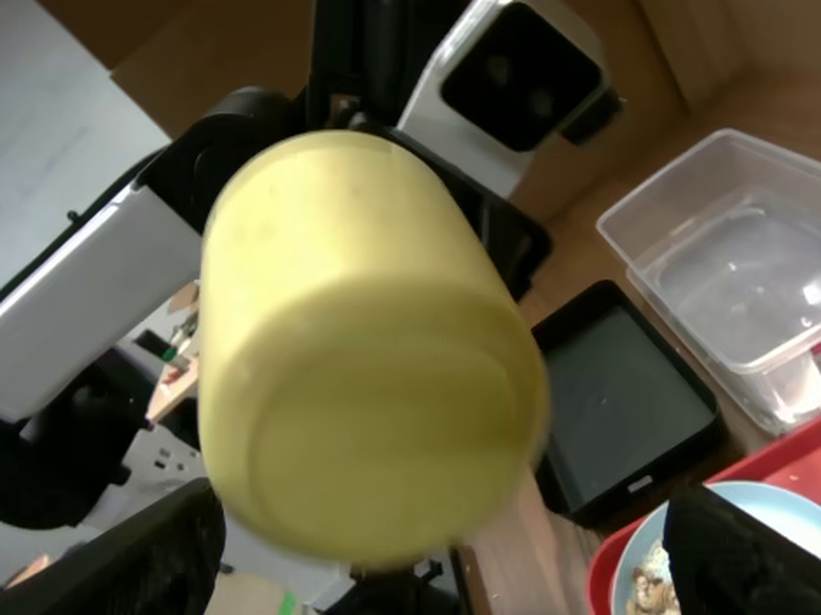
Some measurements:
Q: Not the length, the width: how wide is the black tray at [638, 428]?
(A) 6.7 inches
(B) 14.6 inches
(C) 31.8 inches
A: (A) 6.7 inches
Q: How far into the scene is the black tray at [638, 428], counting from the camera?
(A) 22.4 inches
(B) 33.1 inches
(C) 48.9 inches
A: (A) 22.4 inches
